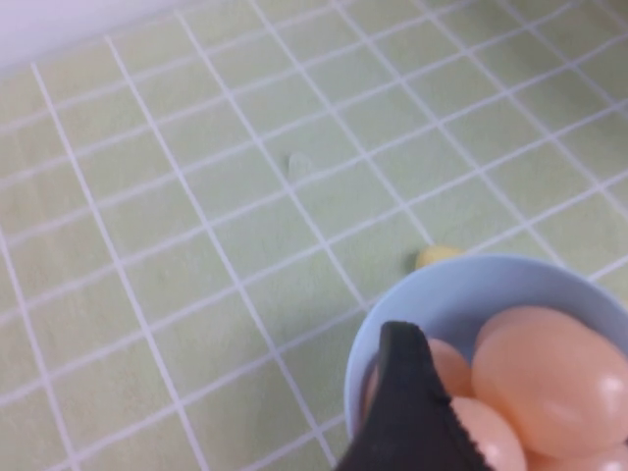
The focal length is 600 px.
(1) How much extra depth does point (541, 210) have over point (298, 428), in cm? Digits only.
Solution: 5.7
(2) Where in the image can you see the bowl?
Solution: (443, 293)
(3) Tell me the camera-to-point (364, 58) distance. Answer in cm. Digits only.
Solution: 39.6
